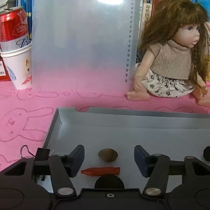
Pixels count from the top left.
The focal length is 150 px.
Prompt: How much jaw opening does the walnut at 108,155 require? Measure in meters. Just the number.
Response: 0.024

Prompt: Can you tell me whether the walnut at 108,155 or the grey tray at 150,118 is closer to the camera?
Response: walnut

